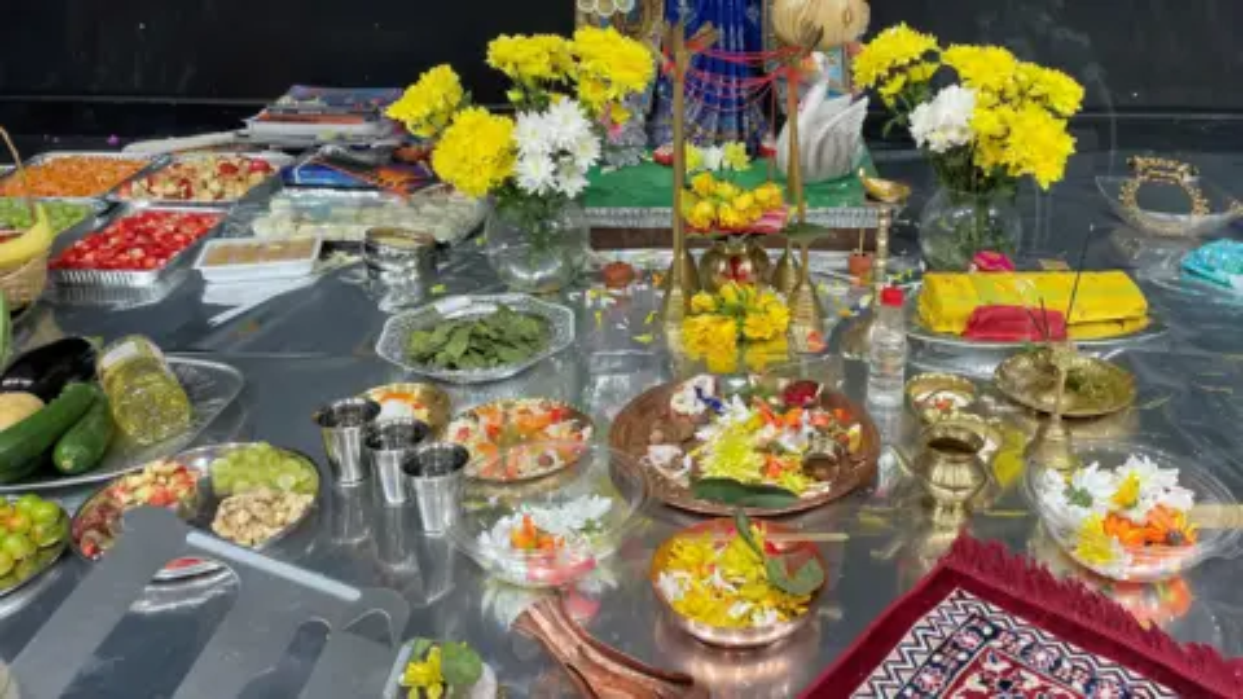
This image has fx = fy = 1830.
Tell me how wide the yellow flower bouquet @ x=532, y=143 is.

0.34 metres

How much is the width of the clear glass serving bowl @ x=550, y=495?

0.22 metres

Figure out the length of the green cloth covered platform.

0.44 metres

